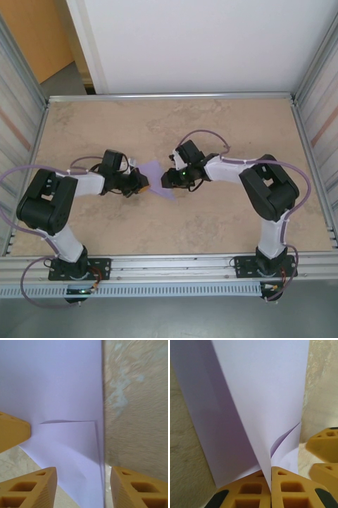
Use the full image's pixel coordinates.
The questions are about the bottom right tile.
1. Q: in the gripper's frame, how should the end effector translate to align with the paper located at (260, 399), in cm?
left 0.7 cm, then up 4.7 cm
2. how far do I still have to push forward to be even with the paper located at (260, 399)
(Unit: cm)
1.7 cm
